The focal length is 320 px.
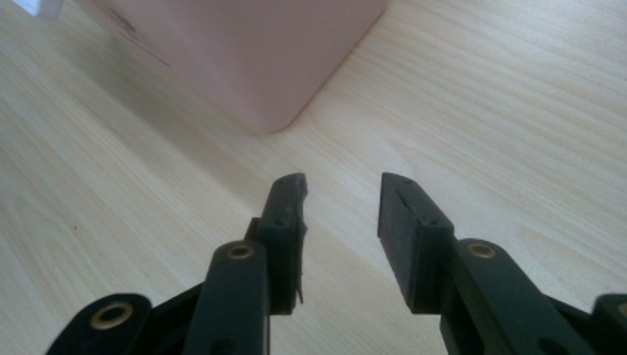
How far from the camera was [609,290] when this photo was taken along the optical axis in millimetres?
157

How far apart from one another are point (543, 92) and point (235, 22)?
0.606ft

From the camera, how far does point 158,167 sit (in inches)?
8.93

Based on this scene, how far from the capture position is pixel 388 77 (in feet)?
0.713

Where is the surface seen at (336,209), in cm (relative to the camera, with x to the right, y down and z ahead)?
(1.4, 1.9, 19.4)

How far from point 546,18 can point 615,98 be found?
0.223 ft

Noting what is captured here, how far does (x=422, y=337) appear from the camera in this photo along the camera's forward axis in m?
0.164

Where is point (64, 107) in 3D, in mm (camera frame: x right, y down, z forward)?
(-204, -58, 262)

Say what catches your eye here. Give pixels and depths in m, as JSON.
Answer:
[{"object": "box", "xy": [244, 51], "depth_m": 0.149}, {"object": "worktop", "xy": [479, 95], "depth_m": 0.202}]

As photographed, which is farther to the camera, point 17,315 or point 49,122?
point 49,122

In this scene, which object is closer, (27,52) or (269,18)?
(269,18)

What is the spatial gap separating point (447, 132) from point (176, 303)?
0.181 m

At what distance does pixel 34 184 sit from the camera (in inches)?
9.52

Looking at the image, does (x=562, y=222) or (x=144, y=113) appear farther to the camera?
(x=144, y=113)

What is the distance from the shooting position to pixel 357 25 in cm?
21.2

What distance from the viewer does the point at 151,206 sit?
218 mm

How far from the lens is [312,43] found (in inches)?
7.24

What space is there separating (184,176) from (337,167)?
10.6 cm
